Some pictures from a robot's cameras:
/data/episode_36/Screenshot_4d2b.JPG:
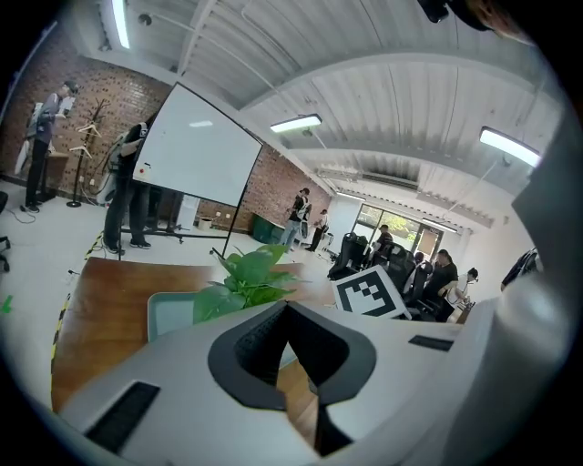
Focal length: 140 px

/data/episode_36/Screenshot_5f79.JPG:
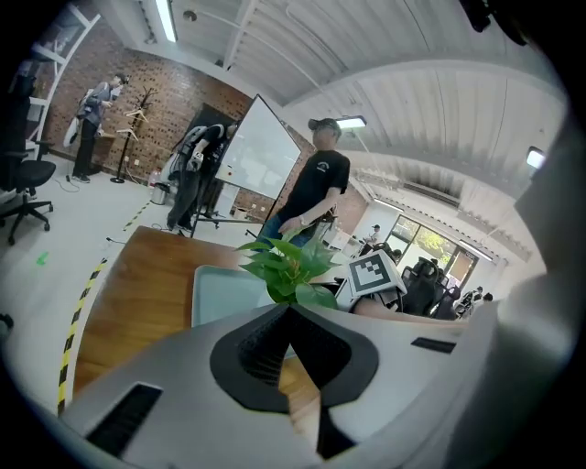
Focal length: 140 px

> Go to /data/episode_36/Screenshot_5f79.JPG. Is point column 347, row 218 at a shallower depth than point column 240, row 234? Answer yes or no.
no
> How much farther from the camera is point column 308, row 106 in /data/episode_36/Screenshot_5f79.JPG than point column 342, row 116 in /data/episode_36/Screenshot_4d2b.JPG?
0.37 metres
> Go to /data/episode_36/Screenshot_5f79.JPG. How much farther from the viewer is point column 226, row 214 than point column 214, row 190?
0.67 metres
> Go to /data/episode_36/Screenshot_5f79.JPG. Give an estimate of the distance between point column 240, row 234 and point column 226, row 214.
0.65 metres
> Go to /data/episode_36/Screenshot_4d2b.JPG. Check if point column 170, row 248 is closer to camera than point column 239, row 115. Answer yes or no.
yes
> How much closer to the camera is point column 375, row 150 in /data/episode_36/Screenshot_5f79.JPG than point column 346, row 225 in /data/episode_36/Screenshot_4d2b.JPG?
2.21 metres
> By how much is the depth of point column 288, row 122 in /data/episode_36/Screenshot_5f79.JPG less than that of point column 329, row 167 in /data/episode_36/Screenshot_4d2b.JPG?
1.63 metres
